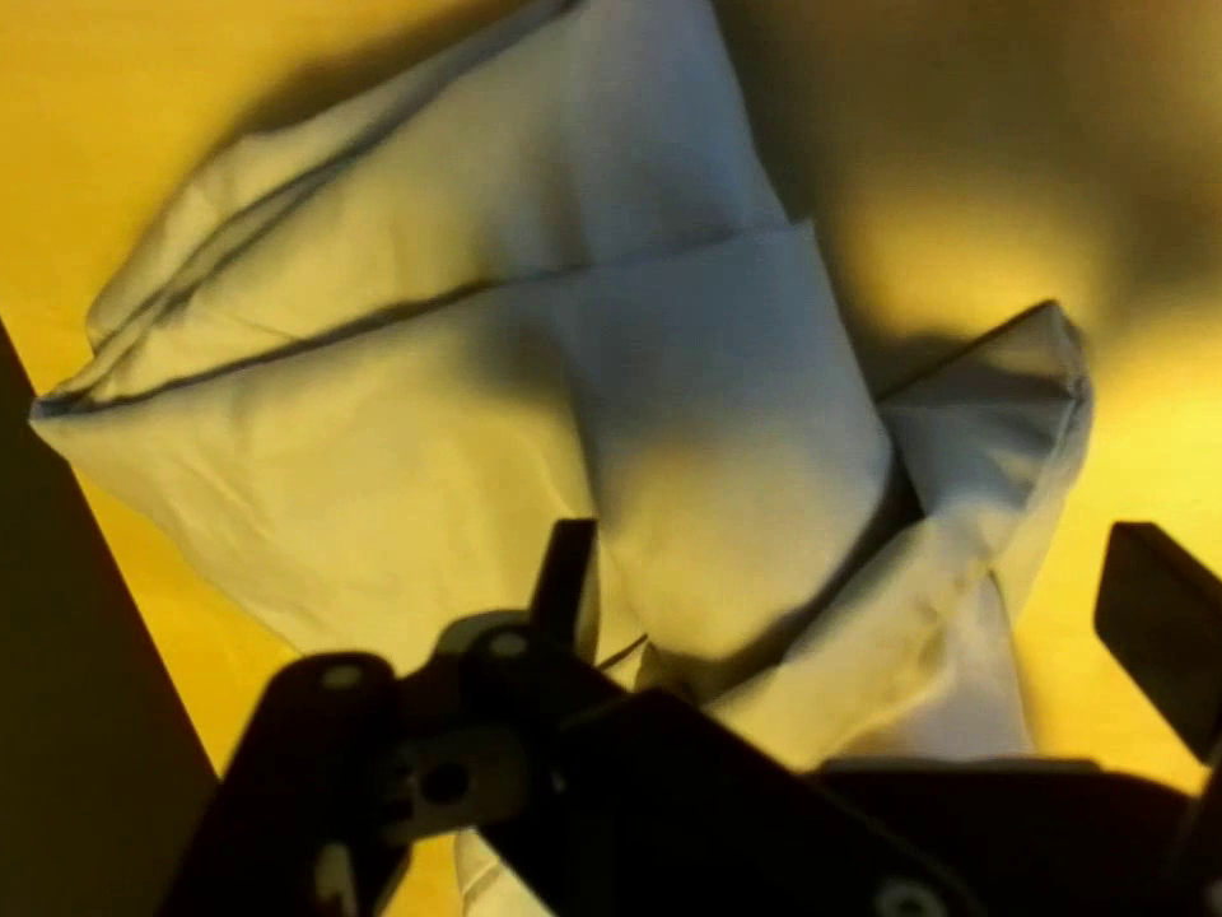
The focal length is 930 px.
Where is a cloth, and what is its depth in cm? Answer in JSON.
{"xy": [466, 326], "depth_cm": 16.1}
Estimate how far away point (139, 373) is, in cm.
20.2
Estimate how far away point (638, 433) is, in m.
0.163
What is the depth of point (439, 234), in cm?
15.7
